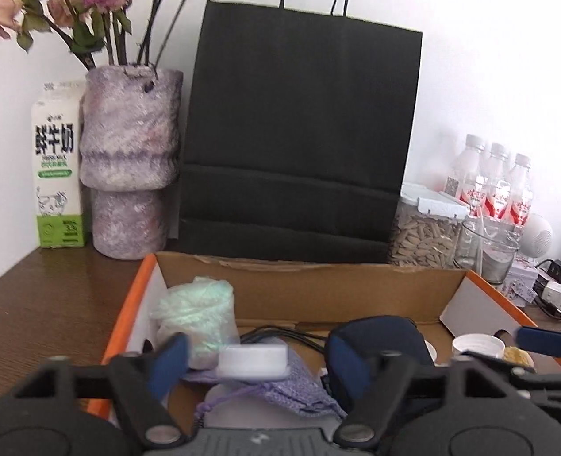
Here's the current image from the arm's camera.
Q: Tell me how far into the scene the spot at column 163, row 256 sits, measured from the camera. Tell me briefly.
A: About 266 mm from the camera.
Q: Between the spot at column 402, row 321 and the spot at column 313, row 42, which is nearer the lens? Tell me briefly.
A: The spot at column 402, row 321, by the look of it.
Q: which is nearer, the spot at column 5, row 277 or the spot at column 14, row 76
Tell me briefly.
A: The spot at column 5, row 277 is closer.
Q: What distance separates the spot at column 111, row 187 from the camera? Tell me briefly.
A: It's about 350 mm away.
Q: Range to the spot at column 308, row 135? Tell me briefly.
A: Around 362 mm.
